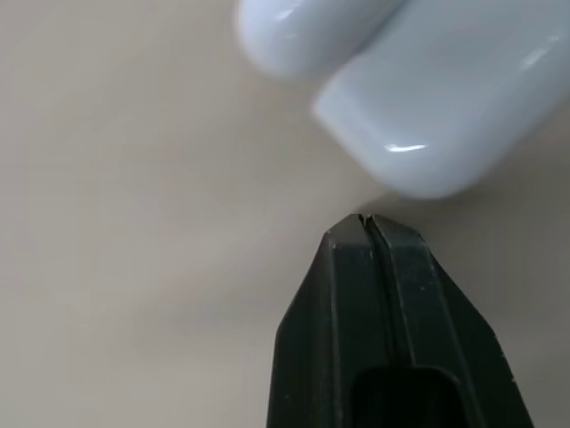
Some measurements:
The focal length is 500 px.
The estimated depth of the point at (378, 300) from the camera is 0.066 m.
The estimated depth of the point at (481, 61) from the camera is 0.066 m.
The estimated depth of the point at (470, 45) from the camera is 0.066 m.
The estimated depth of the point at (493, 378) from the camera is 0.060 m.
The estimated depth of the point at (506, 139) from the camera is 0.069 m.
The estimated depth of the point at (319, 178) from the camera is 0.091 m.
